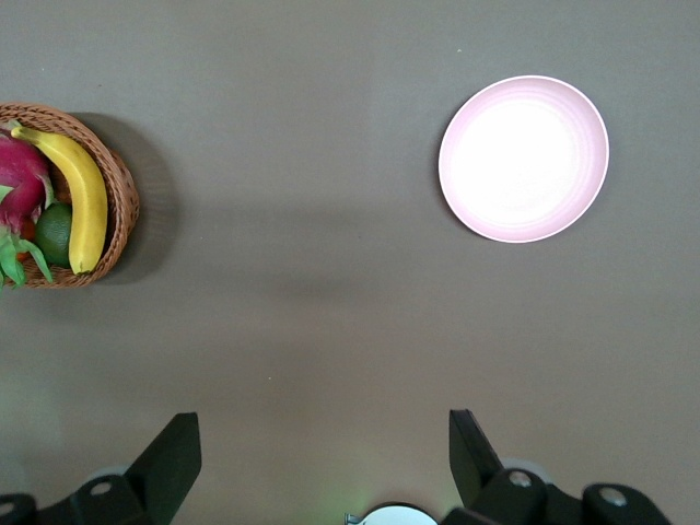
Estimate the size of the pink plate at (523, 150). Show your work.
Real size ≈ 19.5 cm
Opposite edges: (467, 102), (580, 215)
Apparent size = √((580 - 467)² + (215 - 102)²) = 160 px
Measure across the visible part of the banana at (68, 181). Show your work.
Real size ≈ 16.6 cm
Opposite edges: (46, 132), (101, 255)
Apparent size = √((101 - 46)² + (255 - 132)²) = 135 px
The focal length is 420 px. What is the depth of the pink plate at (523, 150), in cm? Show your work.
Distance from the camera = focal length × real size / apparent size = 420 × 19.5 / 160 = 51.2 cm
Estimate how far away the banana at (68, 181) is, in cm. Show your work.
Distance from the camera = focal length × real size / apparent size = 420 × 16.6 / 135 = 51.6 cm
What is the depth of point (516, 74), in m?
0.50
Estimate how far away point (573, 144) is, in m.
0.50
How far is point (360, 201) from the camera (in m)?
0.57
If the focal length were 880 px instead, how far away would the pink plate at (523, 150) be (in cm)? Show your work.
Distance from the camera = focal length × real size / apparent size = 880 × 19.5 / 160 = 107.2 cm
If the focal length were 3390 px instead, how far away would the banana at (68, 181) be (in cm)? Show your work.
Distance from the camera = focal length × real size / apparent size = 3390 × 16.6 / 135 = 416.8 cm
